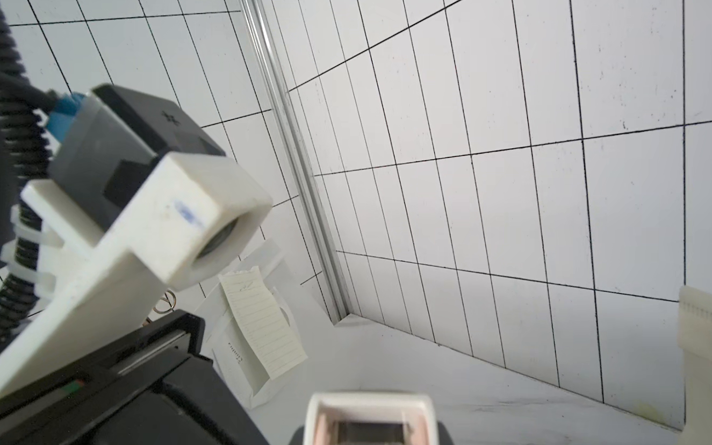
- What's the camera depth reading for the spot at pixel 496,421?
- 42.8 cm
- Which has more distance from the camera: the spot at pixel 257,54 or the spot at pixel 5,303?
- The spot at pixel 257,54
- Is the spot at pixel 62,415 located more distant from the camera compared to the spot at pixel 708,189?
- No
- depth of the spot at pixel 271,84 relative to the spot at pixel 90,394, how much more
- 60.2 cm
